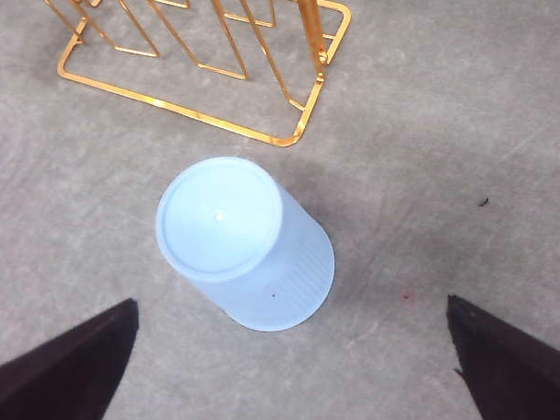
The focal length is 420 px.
### Say which is more distant from the camera: the point at (292, 217) or the point at (288, 70).
point at (288, 70)

### Give me the range from the camera to the point at (414, 109). [millimetres]
296

### Along the viewing direction, how far away is the point at (38, 285)? [millimetres]
307

### Give me the depth of the point at (181, 142). [millimetres]
324

### How far would I have to move to get from the point at (46, 53) to the point at (38, 285) in a straight line? [millimetres]
211

